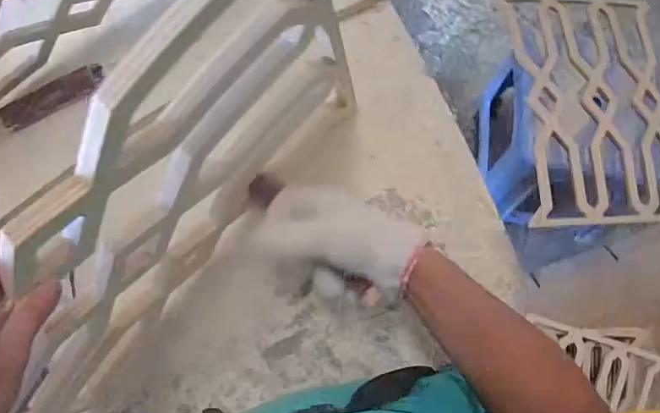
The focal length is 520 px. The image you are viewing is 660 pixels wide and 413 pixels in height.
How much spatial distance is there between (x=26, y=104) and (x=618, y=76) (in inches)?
37.55

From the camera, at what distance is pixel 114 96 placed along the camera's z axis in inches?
8.56

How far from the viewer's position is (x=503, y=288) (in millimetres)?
476

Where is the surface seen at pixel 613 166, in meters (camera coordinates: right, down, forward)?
(0.492, -0.091, 0.810)

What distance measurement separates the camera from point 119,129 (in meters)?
0.23

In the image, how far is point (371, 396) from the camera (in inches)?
14.20

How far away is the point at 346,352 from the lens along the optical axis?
486 millimetres

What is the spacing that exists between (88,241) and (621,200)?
0.83m

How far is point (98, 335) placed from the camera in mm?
382

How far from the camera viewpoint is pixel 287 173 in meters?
0.49

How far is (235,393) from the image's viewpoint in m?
0.49

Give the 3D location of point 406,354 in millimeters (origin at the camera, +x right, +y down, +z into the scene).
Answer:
(75, 141, 481)

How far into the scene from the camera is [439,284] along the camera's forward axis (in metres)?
0.37

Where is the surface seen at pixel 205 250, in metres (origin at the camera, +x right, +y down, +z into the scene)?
(-0.114, 0.039, 0.465)
